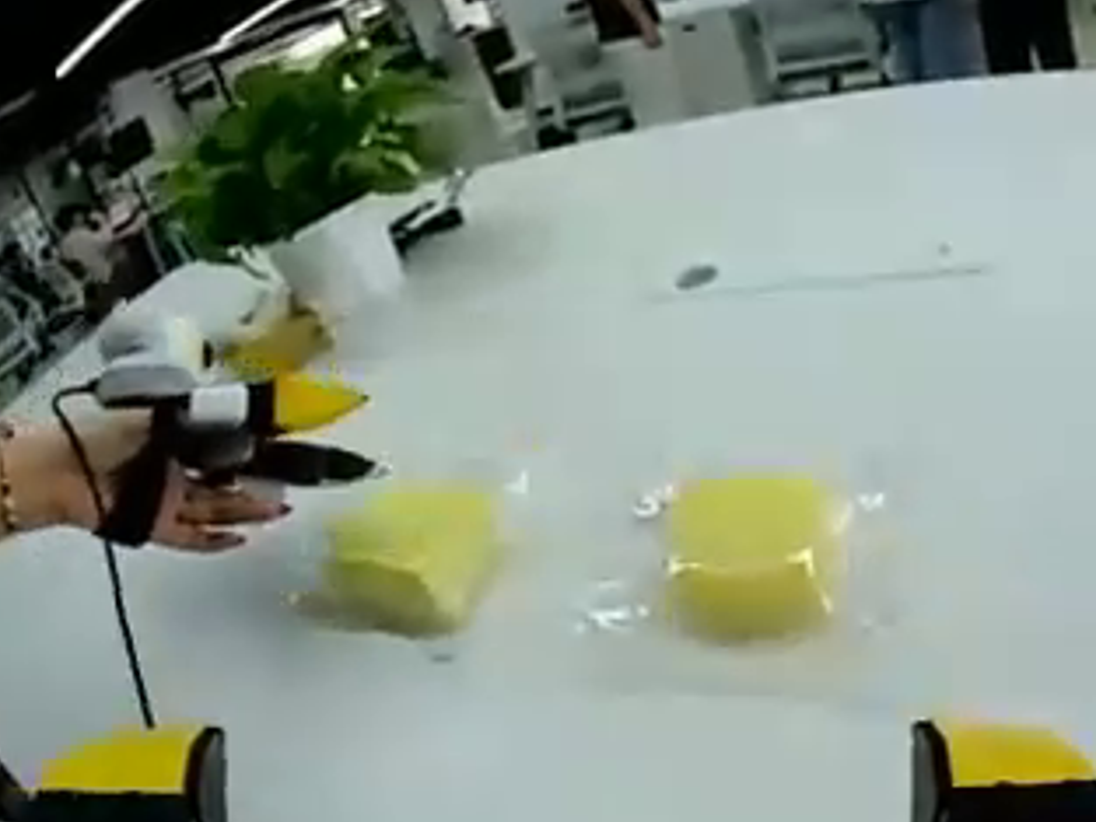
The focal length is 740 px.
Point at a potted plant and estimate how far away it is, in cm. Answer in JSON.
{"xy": [323, 134], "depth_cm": 76.2}
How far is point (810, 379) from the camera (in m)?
0.457
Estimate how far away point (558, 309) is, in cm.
67.9
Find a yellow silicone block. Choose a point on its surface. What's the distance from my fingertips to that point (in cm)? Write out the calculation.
Where the fingertips would meet: pixel (625, 713), depth ≈ 12.8 cm
Yellow silicone block: pixel (751, 536), depth ≈ 31.9 cm
Ahead = object depth - fingertip depth = 31.9 - 12.8 = 19.1 cm
Right of the fingertips ≈ 7.2 cm
Down from the fingertips ≈ 0.0 cm
Straight-line distance = √(ahead² + right² + down²) = √(19.1² + 7.2² + 0.0²) = 20.4 cm
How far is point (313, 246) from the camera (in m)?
0.806
